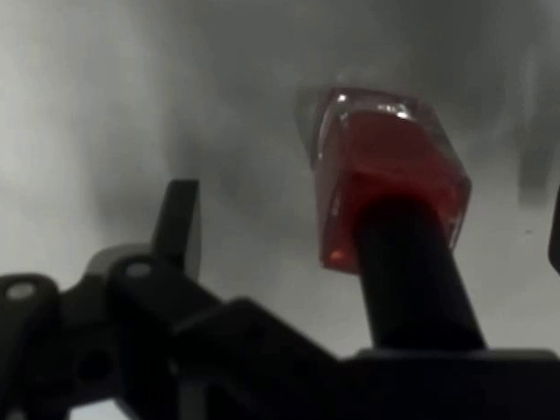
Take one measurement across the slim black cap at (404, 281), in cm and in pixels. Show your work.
Physical size ≈ 1.7 cm
Endpoints: (363, 292), (458, 269)
Size in the image = √((458 − 363)² + (292 − 269)²) = 98 px
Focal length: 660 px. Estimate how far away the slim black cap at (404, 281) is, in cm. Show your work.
Depth = focal length × physical size ÷ size in the image = 660 × 1.7 ÷ 98 = 11.4 cm
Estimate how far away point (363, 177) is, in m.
0.134
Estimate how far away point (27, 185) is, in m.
0.180
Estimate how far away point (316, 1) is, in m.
0.162
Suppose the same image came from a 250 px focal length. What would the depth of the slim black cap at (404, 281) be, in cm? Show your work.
Depth = focal length × physical size ÷ size in the image = 250 × 1.7 ÷ 98 = 4.3 cm
